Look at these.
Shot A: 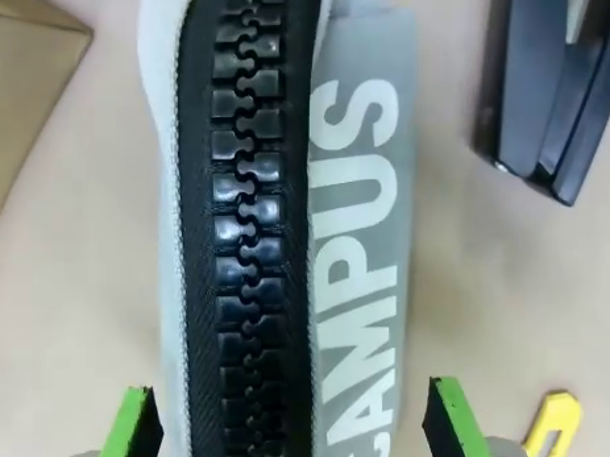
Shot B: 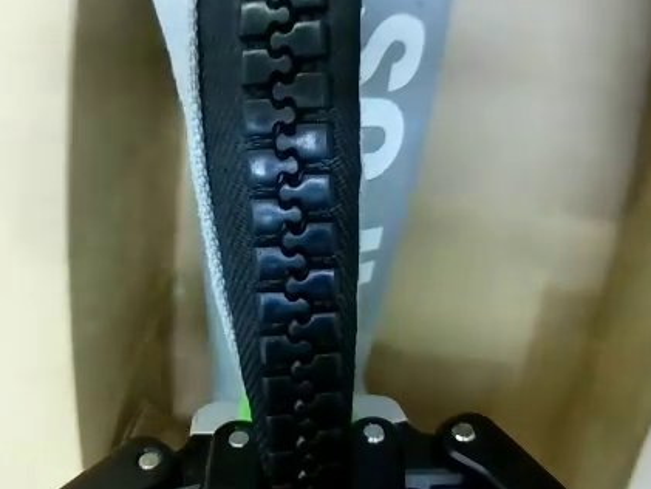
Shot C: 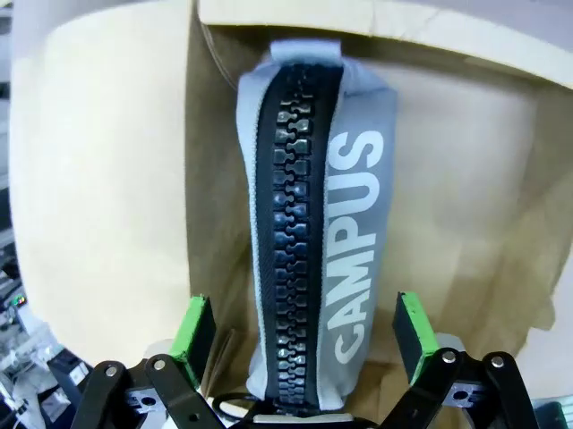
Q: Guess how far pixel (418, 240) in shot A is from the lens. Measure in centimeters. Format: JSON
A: {"result_cm": 18.1}
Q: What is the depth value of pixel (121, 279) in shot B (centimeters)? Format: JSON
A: {"result_cm": 17.7}
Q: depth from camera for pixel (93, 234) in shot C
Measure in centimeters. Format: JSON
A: {"result_cm": 16.8}
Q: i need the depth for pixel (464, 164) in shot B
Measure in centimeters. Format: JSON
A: {"result_cm": 20.7}
